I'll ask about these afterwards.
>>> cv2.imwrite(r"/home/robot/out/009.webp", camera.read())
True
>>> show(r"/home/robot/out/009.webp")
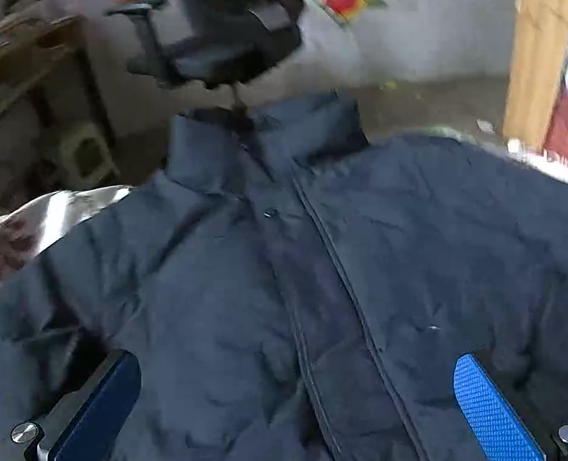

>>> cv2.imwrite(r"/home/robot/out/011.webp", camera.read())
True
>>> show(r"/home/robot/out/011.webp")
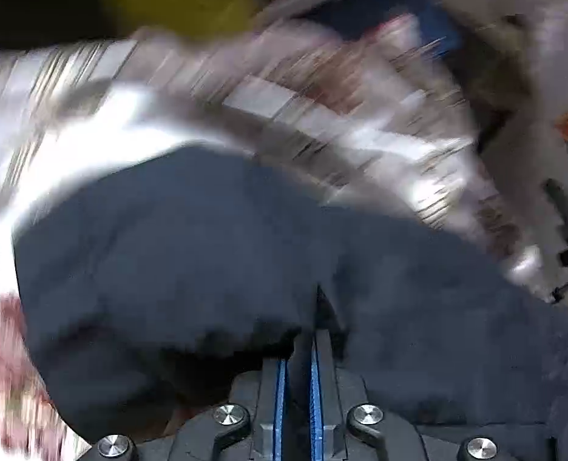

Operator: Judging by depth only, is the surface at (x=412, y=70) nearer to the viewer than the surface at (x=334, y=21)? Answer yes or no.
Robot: Yes
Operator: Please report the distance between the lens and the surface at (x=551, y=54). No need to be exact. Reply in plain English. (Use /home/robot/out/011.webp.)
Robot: 50 inches from the camera.
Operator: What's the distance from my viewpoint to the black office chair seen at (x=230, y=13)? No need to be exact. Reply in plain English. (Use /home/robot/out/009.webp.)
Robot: 30 inches.
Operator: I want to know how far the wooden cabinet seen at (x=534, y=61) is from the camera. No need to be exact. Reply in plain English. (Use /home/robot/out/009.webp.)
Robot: About 40 inches.
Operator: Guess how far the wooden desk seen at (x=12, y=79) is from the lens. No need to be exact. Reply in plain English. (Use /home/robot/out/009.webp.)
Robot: Estimated at 30 inches.
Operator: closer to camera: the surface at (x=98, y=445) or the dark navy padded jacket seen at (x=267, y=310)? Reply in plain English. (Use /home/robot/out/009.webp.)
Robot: Pretty sure it's the surface at (x=98, y=445).
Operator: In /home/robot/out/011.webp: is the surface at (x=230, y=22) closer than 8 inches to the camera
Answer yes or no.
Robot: No
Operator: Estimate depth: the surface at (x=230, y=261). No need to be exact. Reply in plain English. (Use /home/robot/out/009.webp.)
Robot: 12 inches, roughly.
